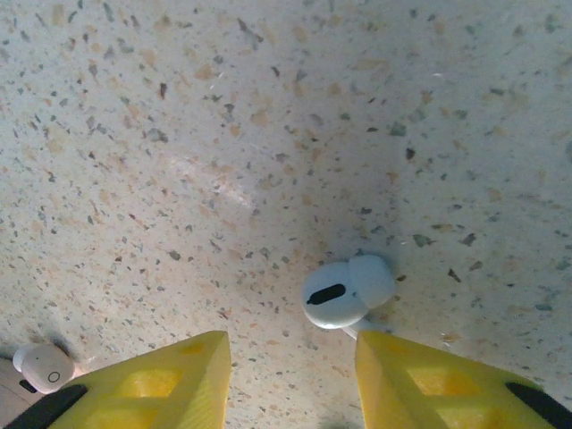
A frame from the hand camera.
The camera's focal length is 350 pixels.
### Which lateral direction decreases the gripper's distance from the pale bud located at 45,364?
left

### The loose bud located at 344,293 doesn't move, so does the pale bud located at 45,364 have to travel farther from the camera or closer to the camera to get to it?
closer

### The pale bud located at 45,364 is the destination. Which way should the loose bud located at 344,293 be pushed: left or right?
left

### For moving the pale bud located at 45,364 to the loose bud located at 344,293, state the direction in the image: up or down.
up

